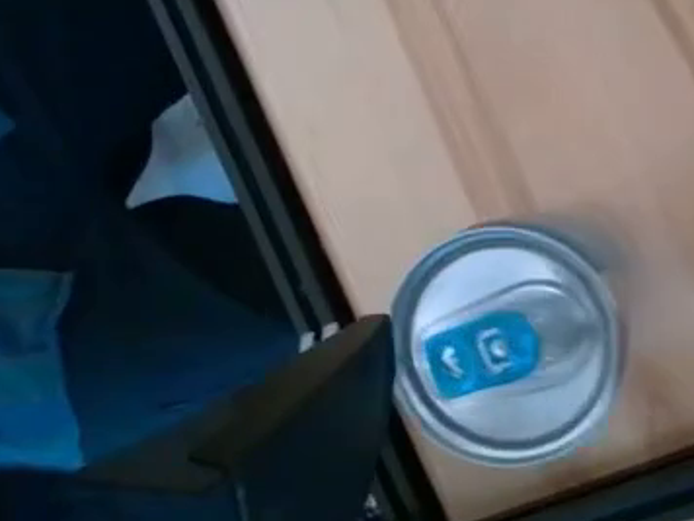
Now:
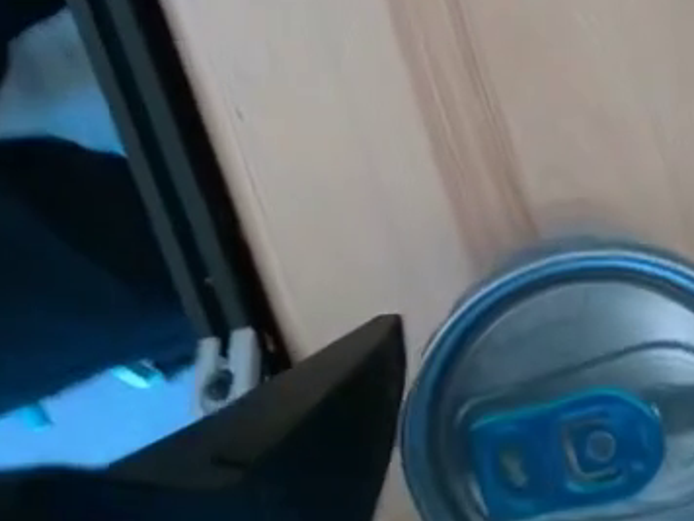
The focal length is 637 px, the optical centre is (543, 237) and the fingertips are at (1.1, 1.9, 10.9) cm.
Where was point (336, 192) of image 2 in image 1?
[386, 206]
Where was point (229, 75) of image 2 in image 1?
[302, 128]
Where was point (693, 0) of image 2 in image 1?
[650, 28]
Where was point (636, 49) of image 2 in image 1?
[607, 73]
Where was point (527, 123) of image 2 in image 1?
[526, 141]
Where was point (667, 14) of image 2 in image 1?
[630, 42]
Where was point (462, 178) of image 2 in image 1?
[480, 187]
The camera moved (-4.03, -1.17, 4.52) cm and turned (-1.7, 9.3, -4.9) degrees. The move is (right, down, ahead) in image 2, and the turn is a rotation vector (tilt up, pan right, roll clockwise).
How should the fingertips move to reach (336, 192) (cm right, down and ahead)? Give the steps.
In image 1: (386, 206)
Lens distortion: small
Corrected for the turn = (386, 206) rotated by (1.7, -9.3, 4.9) degrees = (275, 166)
Disparity in x = 275 - 336 = -61 px
Pixels from centre = 275 - 543 = -268 px
Depth = (focal length × move right - pixels from centre × move ahead) / disparity = (637 × (-4.03) - (-268) × 4.52) / (-61) = (-2567.11 - (-1211.36)) / (-61) = -1355.75 / (-61) = 22.2 cm
Right of the camera = (x - centre x) × depth / focal length = (336 - 543) × 22.2 / 637 = -7.2 cm
Down from the camera = (y - centre y) × depth / focal length = (192 - 237) × 22.2 / 637 = -1.6 cm
From the fingertips = (right, down, depth) - fingertips = (-7.2, -1.6, 22.2) - (1.1, 1.9, 10.9) = (-8.3, -3.5, 11.3) cm
Between the fingers? no
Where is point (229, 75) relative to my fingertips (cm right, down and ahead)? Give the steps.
In image 1: (302, 128)
Lens distortion: small
Corrected for the turn = (302, 128) rotated by (1.7, -9.3, 4.9) degrees = (185, 72)
Disparity in x = 185 - 229 = -44 px
Pixels from centre = 185 - 543 = -358 px
Depth = (focal length × move right - pixels from centre × move ahead) / disparity = (637 × (-4.03) - (-358) × 4.52) / (-44) = (-2567.11 - (-1618.16)) / (-44) = -948.95 / (-44) = 21.6 cm
Right of the camera = (x - centre x) × depth / focal length = (229 - 543) × 21.6 / 637 = -10.6 cm
Down from the camera = (y - centre y) × depth / focal length = (75 - 237) × 21.6 / 637 = -5.5 cm
From the fingertips = (right, down, depth) - fingertips = (-10.6, -5.5, 21.6) - (1.1, 1.9, 10.9) = (-11.7, -7.4, 10.7) cm
Between the fingers? no
